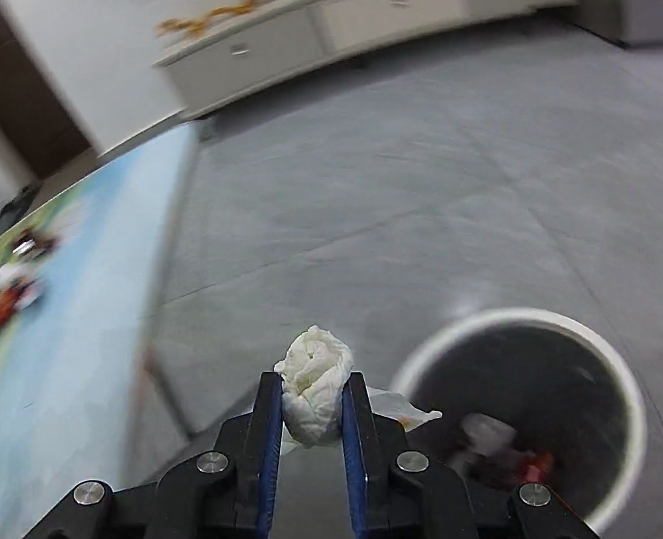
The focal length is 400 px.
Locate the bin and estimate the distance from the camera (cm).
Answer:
(622, 393), 28.3 cm

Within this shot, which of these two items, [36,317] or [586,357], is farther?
[586,357]

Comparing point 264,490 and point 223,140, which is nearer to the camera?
point 264,490

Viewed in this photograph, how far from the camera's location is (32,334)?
0.278 metres

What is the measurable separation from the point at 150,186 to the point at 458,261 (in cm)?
59.2

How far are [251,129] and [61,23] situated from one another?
3.624 ft

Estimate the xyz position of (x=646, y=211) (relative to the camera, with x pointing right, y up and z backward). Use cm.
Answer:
(70.2, 13.5, -68.5)

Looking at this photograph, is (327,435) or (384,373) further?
(384,373)

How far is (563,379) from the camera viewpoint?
1.237 ft

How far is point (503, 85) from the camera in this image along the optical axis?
1175mm

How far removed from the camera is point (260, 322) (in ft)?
2.709

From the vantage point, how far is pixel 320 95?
1.498 m

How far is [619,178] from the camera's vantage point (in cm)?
76.9

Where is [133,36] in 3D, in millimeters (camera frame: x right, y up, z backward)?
(-866, 1056, -1423)

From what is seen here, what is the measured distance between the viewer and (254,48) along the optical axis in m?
1.336

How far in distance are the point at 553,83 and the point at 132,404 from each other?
1.444m

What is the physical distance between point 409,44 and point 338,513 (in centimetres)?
180.1

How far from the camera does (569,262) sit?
0.679 m

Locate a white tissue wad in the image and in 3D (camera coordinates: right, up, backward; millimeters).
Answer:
(313, 380), at (-5, -31, -111)
